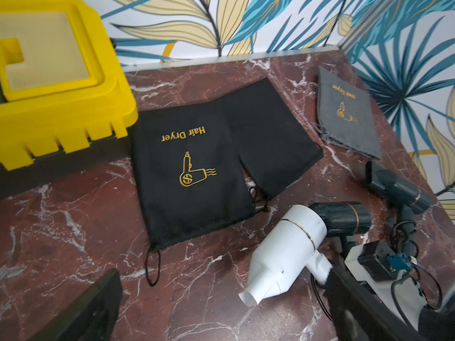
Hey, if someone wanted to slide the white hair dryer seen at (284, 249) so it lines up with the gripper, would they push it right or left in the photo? Left
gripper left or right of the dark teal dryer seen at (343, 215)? Left
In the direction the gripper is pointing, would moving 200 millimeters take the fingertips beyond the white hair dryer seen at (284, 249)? Yes
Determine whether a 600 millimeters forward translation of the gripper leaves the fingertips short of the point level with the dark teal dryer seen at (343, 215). No
